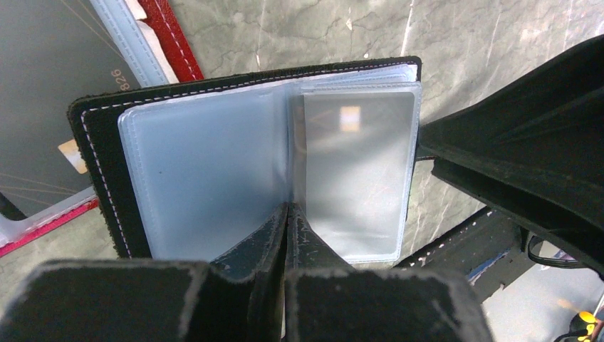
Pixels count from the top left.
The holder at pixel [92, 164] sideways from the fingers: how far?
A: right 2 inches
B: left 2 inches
B
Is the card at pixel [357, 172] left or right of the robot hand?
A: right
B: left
A
